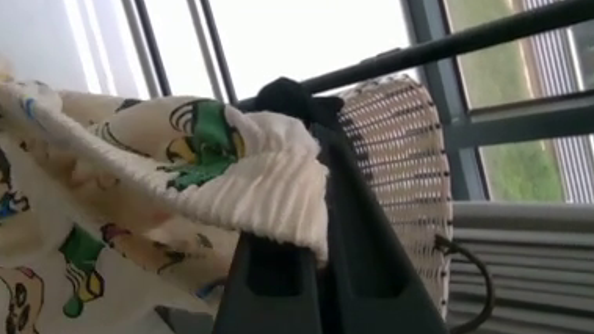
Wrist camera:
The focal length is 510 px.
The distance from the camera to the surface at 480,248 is 1252 millimeters.
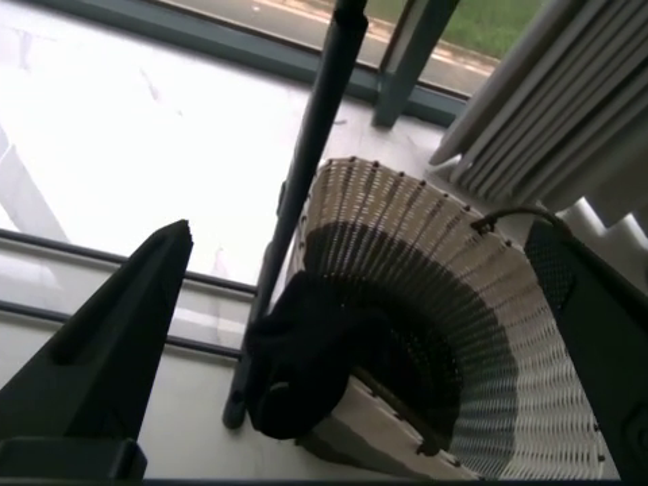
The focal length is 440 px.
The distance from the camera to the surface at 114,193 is 976 millimeters.
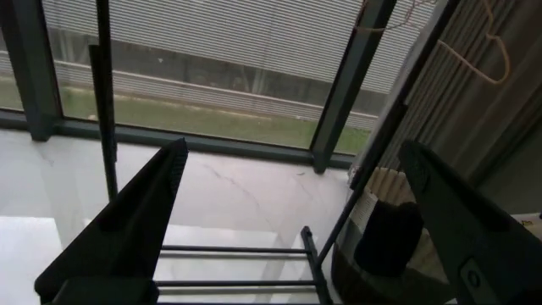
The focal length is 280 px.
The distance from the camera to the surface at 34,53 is 1106 millimeters.
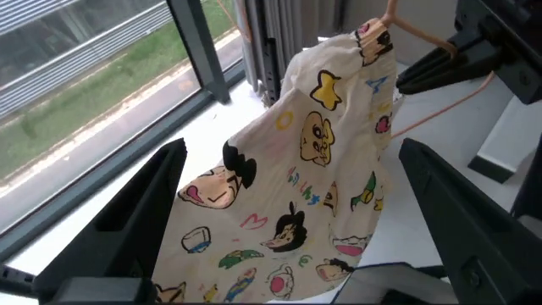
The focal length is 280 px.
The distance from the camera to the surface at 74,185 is 1287 millimeters.
